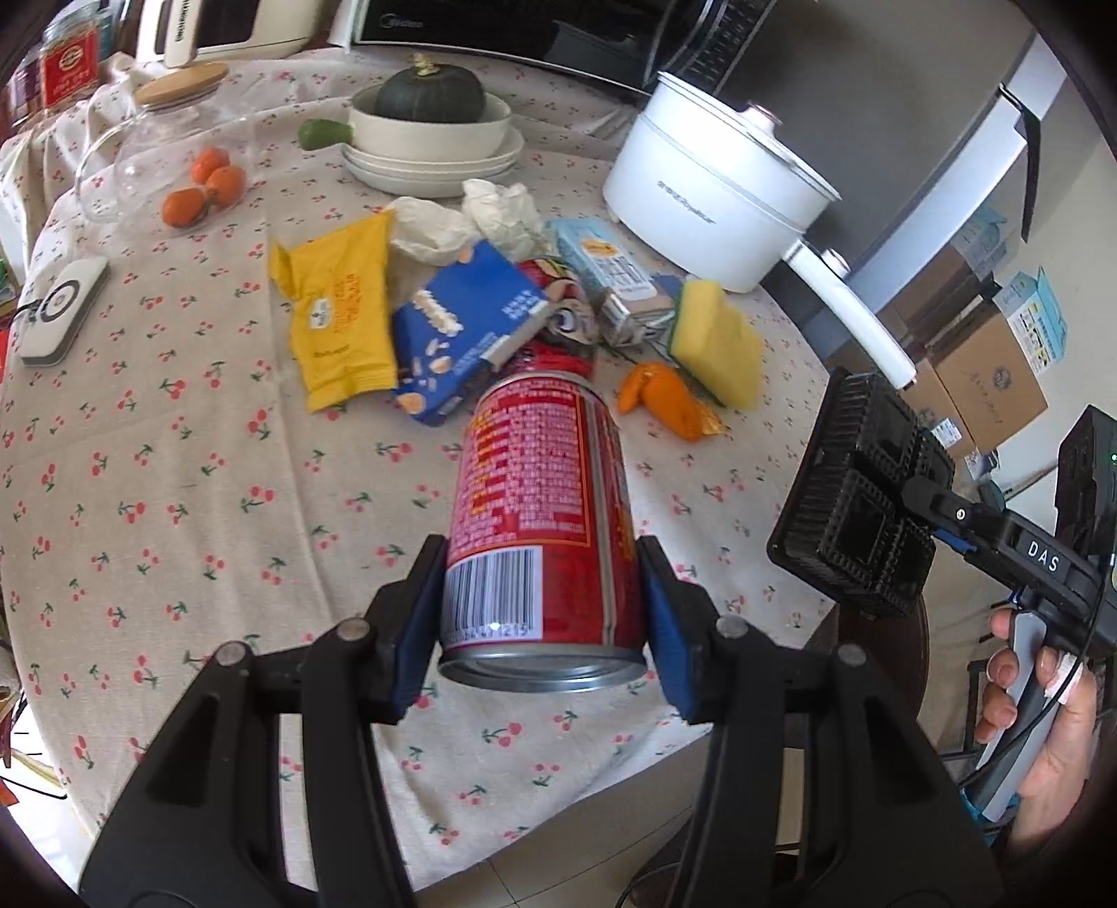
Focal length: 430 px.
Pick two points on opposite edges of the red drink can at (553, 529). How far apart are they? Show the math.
Physical span ≈ 4.5 cm
Edges: (450, 533), (633, 527)
Apparent span = √((633 − 450)² + (533 − 527)²) = 183 px
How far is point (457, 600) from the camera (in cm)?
8.8
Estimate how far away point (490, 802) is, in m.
0.138
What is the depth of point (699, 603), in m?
0.082
